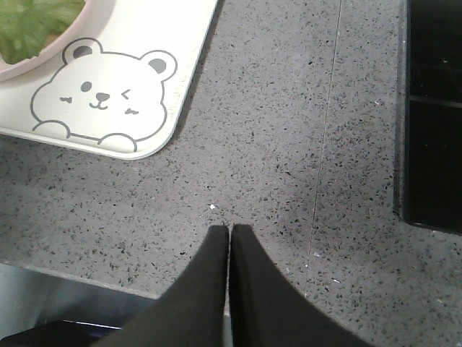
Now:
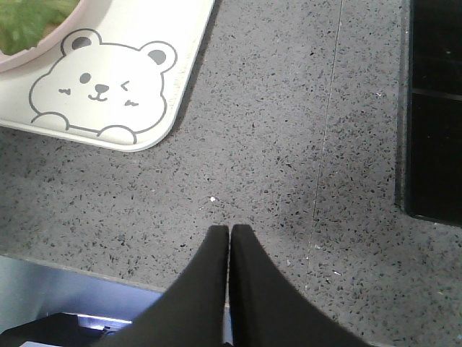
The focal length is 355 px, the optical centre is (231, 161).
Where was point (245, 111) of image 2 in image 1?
[244, 119]
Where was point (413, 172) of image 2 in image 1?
[411, 180]
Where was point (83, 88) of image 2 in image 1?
[84, 96]
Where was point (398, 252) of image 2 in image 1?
[396, 260]
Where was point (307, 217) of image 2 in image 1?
[306, 224]
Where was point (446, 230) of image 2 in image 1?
[445, 237]
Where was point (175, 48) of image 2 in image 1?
[175, 56]
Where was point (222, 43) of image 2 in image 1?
[222, 52]
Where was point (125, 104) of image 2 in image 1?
[126, 112]
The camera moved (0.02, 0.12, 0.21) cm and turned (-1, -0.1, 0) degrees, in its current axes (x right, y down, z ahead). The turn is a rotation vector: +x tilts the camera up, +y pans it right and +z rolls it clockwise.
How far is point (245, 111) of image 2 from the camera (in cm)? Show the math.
Same point in image 1: (244, 119)
Lens distortion: small
Without the rotation = (244, 119) rotated by (1, 0.1, 0) degrees = (245, 113)
Disparity in y = 113 − 111 = 2 px, too small to triangulate
Depth ≈ 28.2 cm
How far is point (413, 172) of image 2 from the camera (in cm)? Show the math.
Same point in image 1: (411, 180)
Lens distortion: small
Without the rotation = (411, 180) rotated by (1, 0.1, 0) degrees = (412, 174)
Disparity in y = 174 − 172 = 2 px, too small to triangulate
Depth ≈ 24.8 cm
